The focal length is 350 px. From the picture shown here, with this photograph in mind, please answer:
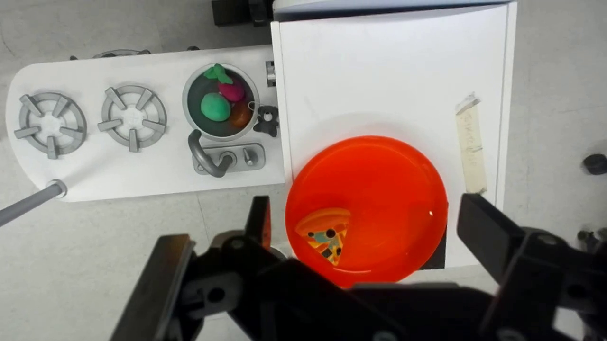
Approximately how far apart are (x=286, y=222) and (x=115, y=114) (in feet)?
1.73

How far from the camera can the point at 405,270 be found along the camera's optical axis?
408mm

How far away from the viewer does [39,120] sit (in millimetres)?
723

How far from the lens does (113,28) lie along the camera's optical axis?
1.12 m

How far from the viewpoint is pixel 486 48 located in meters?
0.37

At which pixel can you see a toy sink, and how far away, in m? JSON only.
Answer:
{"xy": [214, 128], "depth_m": 0.767}

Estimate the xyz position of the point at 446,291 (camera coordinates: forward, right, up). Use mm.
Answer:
(95, 39, -33)

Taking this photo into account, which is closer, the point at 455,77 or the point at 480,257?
the point at 480,257

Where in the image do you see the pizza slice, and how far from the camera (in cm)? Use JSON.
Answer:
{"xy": [327, 234], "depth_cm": 40.1}

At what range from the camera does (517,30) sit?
47.09 inches

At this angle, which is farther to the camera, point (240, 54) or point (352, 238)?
point (240, 54)

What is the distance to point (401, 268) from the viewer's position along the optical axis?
41.1 centimetres

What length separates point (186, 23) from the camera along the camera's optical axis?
112.0 cm

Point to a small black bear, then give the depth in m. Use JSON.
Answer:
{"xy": [266, 122], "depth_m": 0.734}

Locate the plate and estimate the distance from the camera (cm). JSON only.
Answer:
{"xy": [379, 189], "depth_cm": 40.1}

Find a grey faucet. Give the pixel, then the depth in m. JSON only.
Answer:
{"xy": [230, 158], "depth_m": 0.748}

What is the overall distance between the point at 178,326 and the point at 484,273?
1.59 metres

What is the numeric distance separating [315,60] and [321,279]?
31.2 cm

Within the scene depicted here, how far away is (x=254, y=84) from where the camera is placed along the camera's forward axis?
2.418 feet

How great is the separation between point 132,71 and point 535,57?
1283 millimetres

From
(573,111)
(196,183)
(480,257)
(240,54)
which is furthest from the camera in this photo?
(573,111)

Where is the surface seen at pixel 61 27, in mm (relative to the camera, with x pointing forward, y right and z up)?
(1114, -772, 458)
